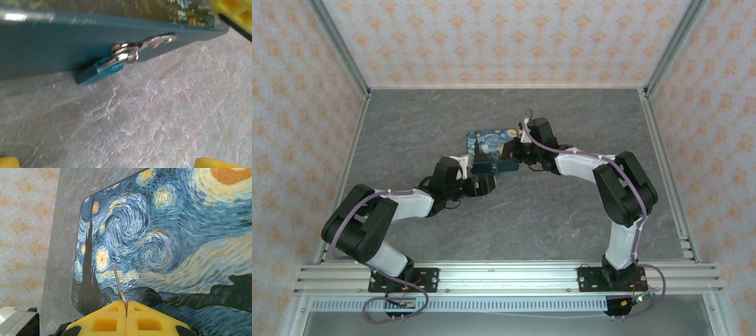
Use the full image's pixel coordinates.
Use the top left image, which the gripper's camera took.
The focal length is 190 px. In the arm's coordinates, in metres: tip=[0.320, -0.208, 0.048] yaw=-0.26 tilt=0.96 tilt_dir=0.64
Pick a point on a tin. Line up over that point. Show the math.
Tin: at (24, 42)
Going straight down, the gripper lands at: (67, 161)
Error right in the image ≈ -0.050 m
Error up in the image ≈ 0.043 m
Image right, in the arm's axes = (cos(yaw), sin(yaw)) = (cos(-0.26), sin(-0.26)) = (0.966, -0.257)
Image up, in the arm's axes = (-sin(yaw), cos(yaw)) = (0.257, 0.966)
Move = error right × image right + error up × image up = -0.050 × (0.966, -0.257) + 0.043 × (0.257, 0.966) = (-0.037, 0.054) m
Goal = tip + move = (0.320, -0.208) + (-0.037, 0.054) = (0.283, -0.154) m
Length of the move = √((-0.037)² + 0.054²) = 0.065 m
Lined up to begin with (within 0.02 m)? 0.065 ≥ 0.02, so no
